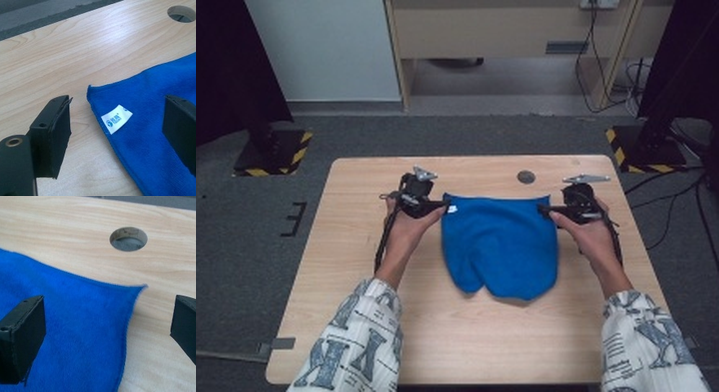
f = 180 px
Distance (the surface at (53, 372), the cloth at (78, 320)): 0.051 m
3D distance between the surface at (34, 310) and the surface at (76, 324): 0.094 m
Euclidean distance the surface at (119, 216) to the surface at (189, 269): 0.131 m
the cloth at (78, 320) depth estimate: 0.175 m
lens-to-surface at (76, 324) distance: 0.173 m
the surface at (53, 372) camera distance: 0.151 m
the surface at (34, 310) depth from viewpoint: 0.081 m
